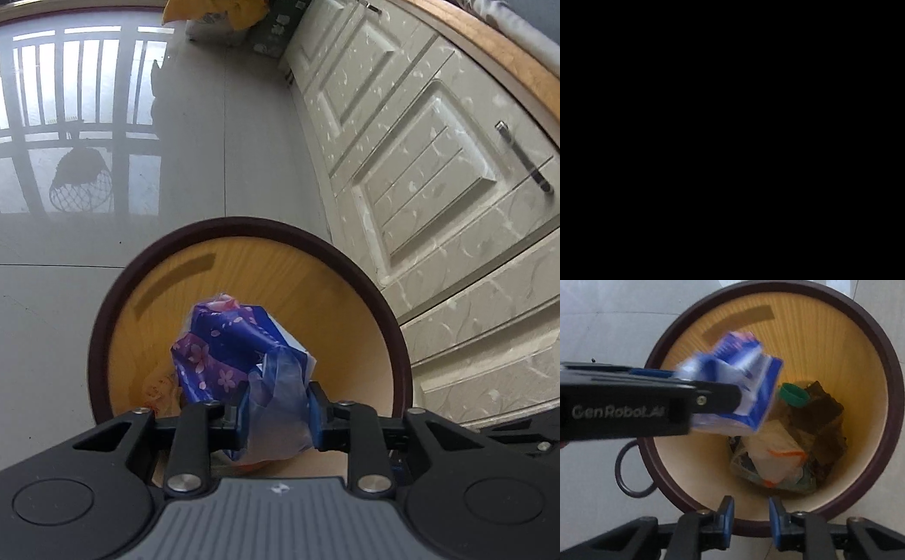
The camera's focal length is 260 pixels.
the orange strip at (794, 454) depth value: 33 centimetres
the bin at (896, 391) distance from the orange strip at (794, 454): 17 centimetres
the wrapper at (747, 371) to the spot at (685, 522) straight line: 12 centimetres
